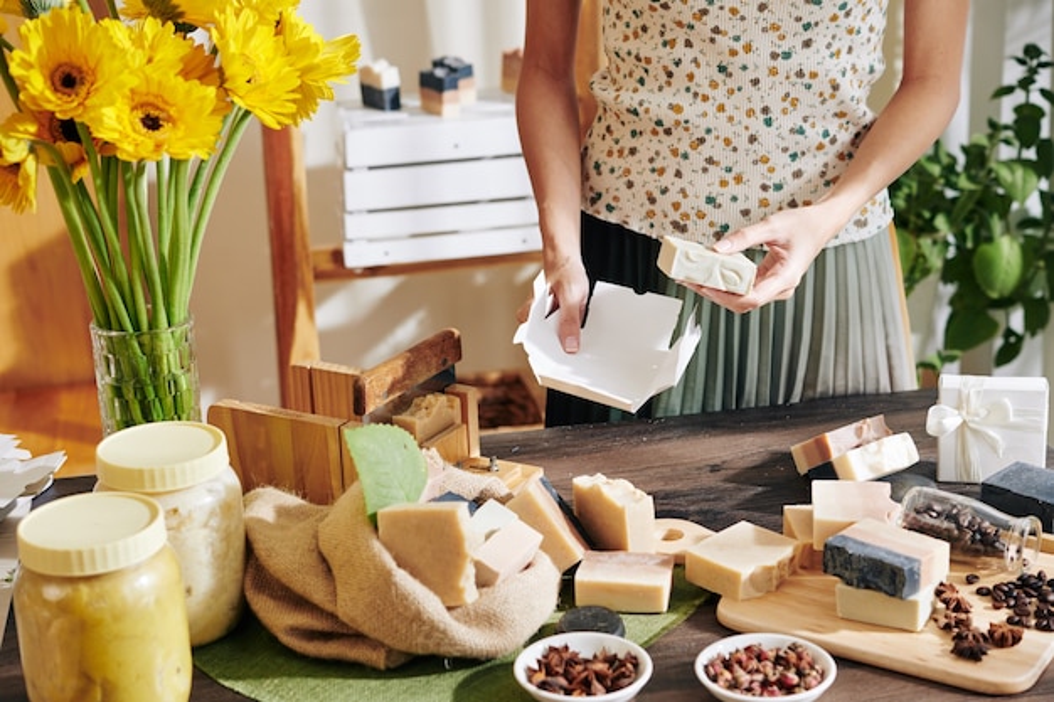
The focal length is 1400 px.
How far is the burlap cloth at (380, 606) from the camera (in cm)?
119.9
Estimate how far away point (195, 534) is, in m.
1.203
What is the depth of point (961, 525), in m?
1.332
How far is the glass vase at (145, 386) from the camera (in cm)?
133.1
